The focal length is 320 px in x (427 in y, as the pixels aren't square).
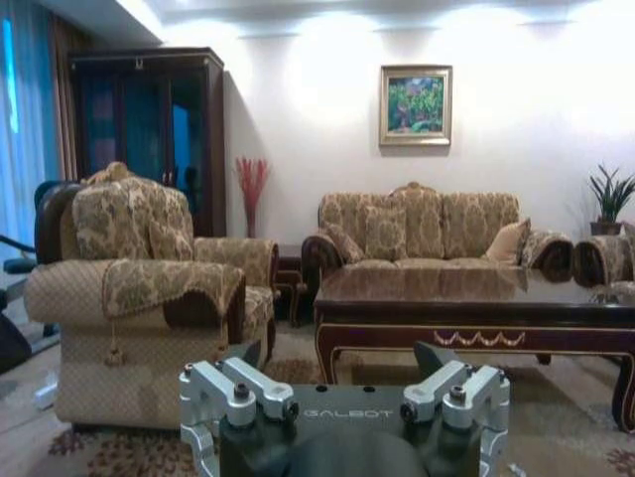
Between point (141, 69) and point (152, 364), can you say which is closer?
point (152, 364)

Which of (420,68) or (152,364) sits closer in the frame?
(152,364)

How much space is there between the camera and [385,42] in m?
3.477

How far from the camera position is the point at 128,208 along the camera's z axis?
1712 millimetres

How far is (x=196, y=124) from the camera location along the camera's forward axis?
3.348m

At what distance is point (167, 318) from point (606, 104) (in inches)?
169.80

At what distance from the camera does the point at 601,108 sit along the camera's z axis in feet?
10.914

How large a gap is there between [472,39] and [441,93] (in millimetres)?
531

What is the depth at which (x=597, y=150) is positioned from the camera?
3.357 meters

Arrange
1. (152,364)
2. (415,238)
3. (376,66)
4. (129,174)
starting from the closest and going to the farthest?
1. (152,364)
2. (129,174)
3. (415,238)
4. (376,66)

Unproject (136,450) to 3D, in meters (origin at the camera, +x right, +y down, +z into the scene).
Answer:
(-0.876, 0.756, 1.498)

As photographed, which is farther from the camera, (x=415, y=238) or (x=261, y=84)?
(x=261, y=84)

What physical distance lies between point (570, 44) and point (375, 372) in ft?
10.869

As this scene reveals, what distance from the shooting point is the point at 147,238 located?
5.957ft

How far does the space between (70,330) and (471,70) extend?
3787 millimetres

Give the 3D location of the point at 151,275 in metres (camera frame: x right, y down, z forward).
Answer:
(-0.756, 0.127, 1.416)

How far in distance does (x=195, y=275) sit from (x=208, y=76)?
2.385m

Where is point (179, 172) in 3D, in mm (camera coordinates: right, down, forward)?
(-1512, -517, 3392)

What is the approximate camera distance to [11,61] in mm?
3000

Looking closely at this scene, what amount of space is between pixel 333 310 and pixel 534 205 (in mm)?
2928

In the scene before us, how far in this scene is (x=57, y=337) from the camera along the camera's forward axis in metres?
2.548

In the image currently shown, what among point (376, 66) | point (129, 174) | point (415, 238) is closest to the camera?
point (129, 174)

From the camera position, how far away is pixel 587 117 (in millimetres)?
3345
